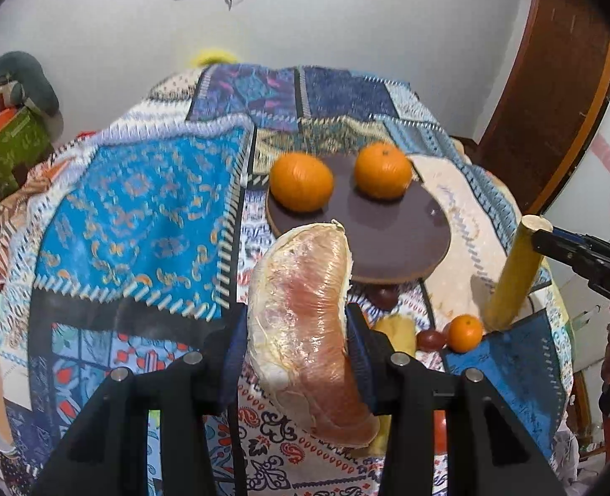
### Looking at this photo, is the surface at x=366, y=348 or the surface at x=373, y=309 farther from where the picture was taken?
Farther: the surface at x=373, y=309

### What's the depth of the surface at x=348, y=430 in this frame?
Looks like 0.088 m.

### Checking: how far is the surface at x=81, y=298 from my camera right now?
0.158 m from the camera.

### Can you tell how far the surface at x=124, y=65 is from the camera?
Approximately 0.754 m.

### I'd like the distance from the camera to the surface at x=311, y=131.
Estimated at 0.394 m.

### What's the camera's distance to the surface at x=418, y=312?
Approximately 0.209 m.

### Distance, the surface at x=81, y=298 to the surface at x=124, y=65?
Roughly 1.266 m.

